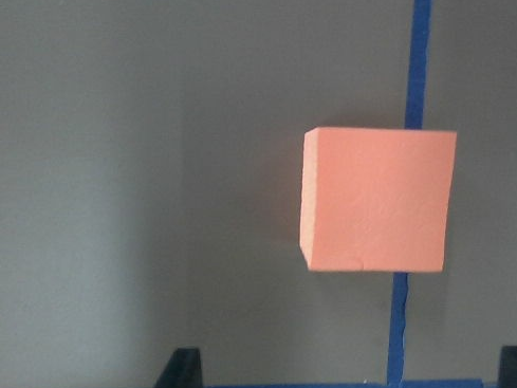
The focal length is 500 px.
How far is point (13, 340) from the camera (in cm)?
27.2
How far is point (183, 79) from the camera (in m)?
0.256
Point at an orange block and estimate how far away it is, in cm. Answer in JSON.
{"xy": [375, 184], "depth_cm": 21.5}
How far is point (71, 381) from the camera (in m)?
0.279
